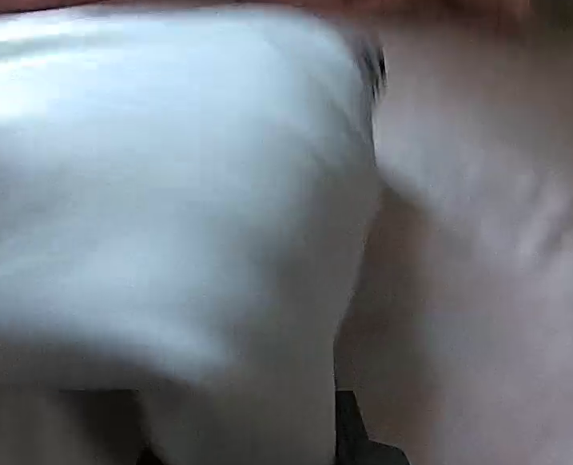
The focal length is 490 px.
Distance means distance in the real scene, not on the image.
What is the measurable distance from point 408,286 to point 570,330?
74 mm

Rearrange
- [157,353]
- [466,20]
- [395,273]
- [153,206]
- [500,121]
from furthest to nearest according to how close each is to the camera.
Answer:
[466,20], [500,121], [395,273], [153,206], [157,353]

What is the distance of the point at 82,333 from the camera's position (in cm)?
7.1

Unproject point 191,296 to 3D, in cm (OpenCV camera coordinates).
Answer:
(-1.6, 1.0, 7.9)

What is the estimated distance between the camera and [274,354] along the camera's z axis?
83 millimetres

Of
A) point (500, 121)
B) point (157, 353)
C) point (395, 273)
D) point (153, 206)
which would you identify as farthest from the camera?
point (500, 121)

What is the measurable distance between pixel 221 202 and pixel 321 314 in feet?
0.100

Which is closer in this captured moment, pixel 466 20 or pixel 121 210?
pixel 121 210

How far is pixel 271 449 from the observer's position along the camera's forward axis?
7.8 centimetres

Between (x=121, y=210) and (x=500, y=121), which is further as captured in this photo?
(x=500, y=121)

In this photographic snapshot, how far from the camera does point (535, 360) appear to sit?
0.163 metres

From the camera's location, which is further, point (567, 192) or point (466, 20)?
point (466, 20)

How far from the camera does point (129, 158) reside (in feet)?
0.331

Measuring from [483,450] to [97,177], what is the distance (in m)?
0.131

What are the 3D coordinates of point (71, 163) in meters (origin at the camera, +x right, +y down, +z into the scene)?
(-0.046, -0.016, 0.098)

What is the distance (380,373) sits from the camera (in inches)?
6.08

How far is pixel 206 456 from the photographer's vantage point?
2.97 inches

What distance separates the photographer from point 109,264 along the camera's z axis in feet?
0.266

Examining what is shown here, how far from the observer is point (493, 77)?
1.751 ft

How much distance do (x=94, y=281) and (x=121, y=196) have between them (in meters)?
0.021

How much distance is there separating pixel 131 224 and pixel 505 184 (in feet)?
0.872

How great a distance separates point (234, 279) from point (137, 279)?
17mm

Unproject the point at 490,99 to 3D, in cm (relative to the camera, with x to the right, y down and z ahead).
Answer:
(20.3, -13.7, 45.1)
